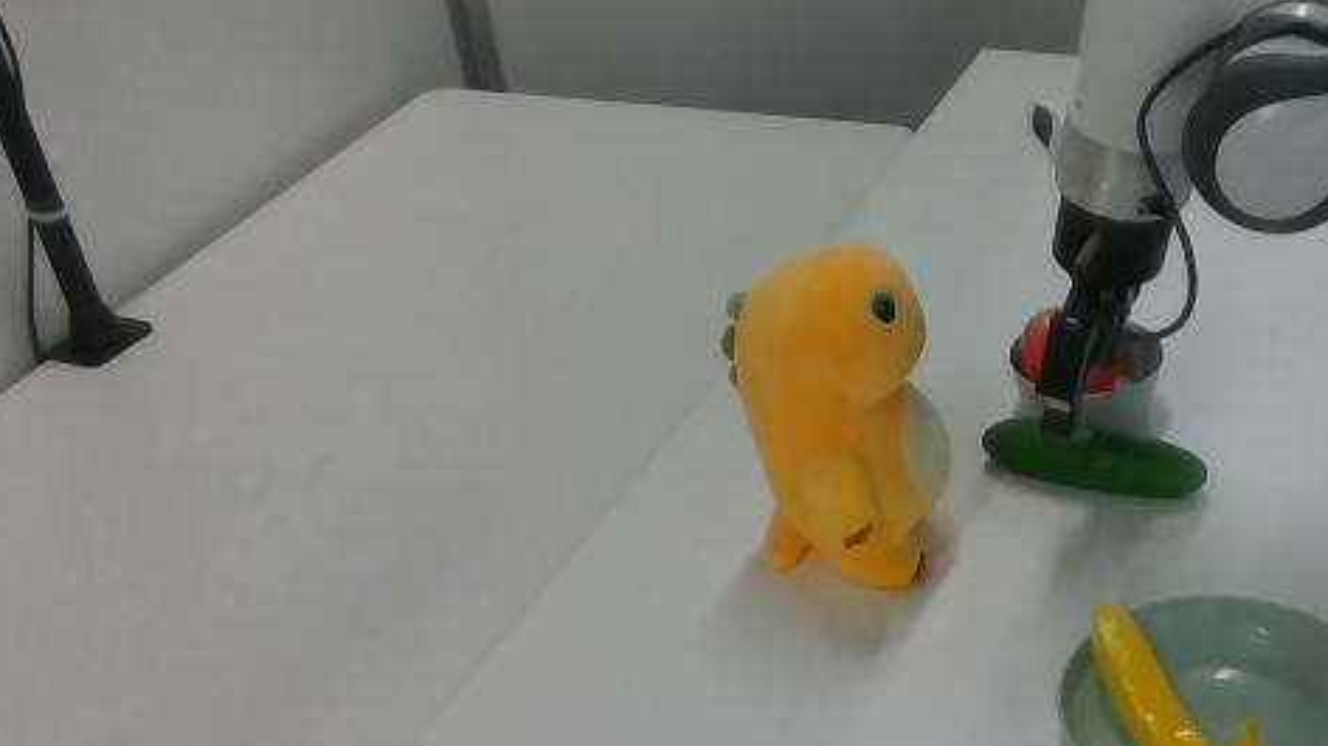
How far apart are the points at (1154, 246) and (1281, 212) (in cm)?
16.1
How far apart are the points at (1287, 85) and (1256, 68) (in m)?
0.022
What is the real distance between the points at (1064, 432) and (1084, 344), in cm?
8.6
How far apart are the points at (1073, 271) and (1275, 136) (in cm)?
22.1
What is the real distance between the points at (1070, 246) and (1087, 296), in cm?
3.5
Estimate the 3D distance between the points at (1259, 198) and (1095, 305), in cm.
19.6
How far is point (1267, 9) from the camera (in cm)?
98.1
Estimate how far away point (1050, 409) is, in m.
1.156
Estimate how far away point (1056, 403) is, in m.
1.153
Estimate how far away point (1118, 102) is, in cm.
101.9
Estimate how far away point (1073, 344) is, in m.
1.101
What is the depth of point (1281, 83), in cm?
90.7
